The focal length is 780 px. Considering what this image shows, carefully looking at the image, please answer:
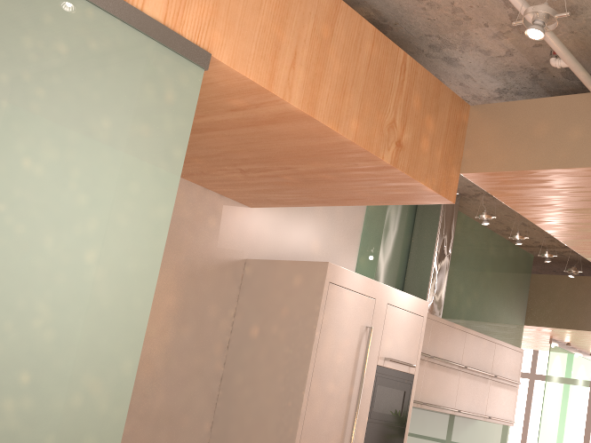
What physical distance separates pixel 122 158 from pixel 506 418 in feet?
18.4

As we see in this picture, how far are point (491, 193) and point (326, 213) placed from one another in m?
1.64

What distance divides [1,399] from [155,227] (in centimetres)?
76

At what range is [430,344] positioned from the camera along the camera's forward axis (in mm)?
6236

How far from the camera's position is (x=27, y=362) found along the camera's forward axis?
7.87 ft

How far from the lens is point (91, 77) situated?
258 cm

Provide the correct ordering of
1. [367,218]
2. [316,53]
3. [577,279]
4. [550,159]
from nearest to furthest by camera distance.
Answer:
[316,53]
[550,159]
[367,218]
[577,279]

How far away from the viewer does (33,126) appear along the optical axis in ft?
7.95

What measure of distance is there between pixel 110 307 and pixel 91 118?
0.62m

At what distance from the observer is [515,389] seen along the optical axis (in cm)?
734

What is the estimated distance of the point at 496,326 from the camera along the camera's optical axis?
7.86 metres

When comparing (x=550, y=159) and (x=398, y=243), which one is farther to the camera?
(x=398, y=243)

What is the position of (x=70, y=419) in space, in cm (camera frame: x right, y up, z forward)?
(-72, -63, 250)

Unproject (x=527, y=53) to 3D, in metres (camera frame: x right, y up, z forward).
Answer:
(1.21, 0.88, 4.09)

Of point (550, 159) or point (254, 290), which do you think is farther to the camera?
point (254, 290)

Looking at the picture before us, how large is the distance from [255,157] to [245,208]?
1169mm

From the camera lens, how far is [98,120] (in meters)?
2.59

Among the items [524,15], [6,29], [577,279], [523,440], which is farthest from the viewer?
[523,440]

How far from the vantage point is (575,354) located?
9.44 metres

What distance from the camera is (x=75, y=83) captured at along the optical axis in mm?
2533

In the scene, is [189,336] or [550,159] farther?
[189,336]

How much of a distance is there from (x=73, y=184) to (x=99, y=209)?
0.12 meters

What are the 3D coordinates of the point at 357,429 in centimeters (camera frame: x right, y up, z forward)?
(40, -134, 500)
